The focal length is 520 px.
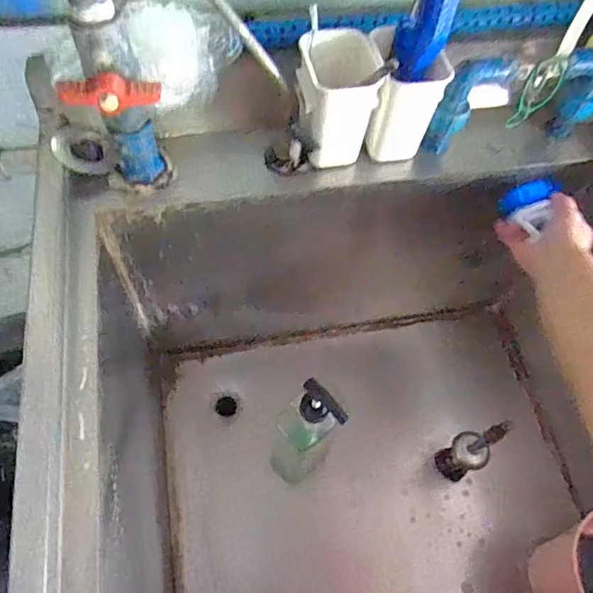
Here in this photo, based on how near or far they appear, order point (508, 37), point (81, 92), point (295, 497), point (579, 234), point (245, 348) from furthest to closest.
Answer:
point (245, 348) → point (295, 497) → point (508, 37) → point (579, 234) → point (81, 92)

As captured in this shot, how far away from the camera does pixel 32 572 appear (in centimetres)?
35.4

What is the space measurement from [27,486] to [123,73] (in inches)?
13.97

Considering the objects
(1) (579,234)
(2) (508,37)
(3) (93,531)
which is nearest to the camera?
(3) (93,531)

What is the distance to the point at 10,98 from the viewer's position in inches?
24.61

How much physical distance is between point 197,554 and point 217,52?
66.7 centimetres

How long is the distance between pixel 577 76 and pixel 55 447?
0.657 m

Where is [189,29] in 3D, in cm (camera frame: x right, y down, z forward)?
(-10.6, -26.5, 51.4)

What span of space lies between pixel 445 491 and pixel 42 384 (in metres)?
0.652

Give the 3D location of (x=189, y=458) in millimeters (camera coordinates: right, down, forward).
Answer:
(-169, 255, 814)

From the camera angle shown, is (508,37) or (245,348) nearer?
(508,37)

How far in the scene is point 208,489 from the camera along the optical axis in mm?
800

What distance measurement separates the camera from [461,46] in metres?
0.633

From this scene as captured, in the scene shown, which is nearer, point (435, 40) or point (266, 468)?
point (435, 40)

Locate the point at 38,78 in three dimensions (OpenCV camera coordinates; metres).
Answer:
(-0.273, -0.231, 0.548)

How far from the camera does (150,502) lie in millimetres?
626

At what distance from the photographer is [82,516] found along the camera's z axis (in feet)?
1.324

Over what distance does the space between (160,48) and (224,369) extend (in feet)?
1.766

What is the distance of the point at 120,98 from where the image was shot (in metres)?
0.449

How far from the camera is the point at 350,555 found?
786mm

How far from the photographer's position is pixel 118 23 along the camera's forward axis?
1.457ft

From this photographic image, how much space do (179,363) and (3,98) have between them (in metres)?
0.466
